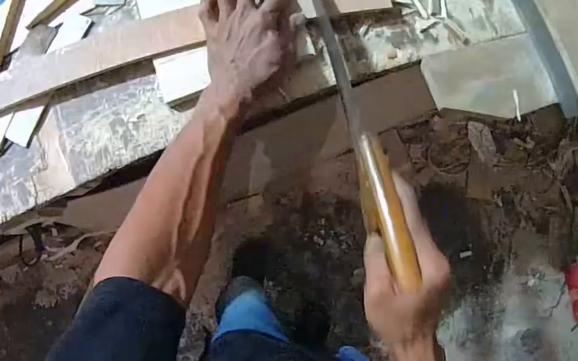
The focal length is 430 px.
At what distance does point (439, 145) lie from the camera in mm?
1356

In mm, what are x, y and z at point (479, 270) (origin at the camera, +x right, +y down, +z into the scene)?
(652, 298, 1330)

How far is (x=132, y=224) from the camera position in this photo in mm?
295

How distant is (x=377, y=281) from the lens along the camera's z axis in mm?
333

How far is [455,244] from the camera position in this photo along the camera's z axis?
1.351m

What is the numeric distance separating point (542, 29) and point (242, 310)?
0.666 metres

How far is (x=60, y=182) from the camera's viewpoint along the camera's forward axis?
0.457m

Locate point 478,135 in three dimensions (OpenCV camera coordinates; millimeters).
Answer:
(648, -164, 1357)

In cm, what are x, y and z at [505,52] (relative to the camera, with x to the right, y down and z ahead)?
(27.7, -17.1, 48.3)

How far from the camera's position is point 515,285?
132.4cm

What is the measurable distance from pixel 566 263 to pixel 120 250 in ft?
5.257

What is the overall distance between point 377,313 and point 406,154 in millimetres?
1077

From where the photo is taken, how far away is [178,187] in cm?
32.2

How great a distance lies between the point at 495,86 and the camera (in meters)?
0.476

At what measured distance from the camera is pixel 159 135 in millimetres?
463
